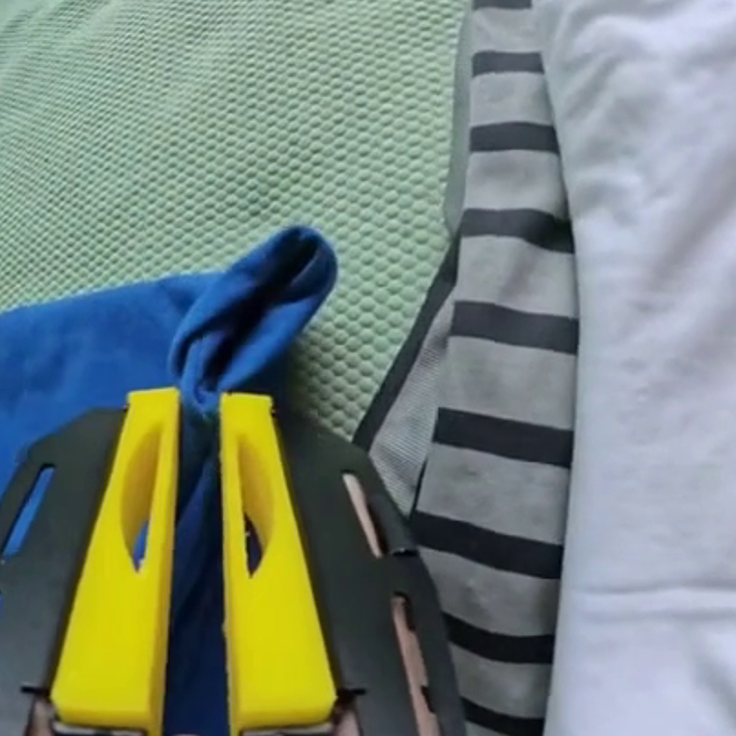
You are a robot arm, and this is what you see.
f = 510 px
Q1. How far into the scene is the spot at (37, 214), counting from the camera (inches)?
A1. 11.7 inches.

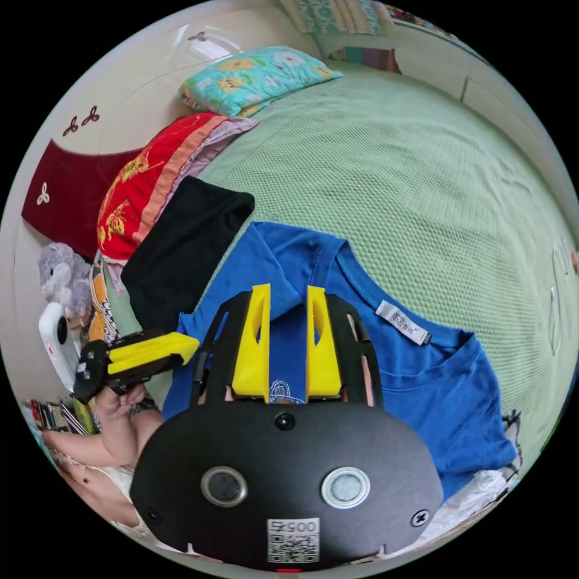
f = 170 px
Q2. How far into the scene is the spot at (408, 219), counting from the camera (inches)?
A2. 7.0 inches.

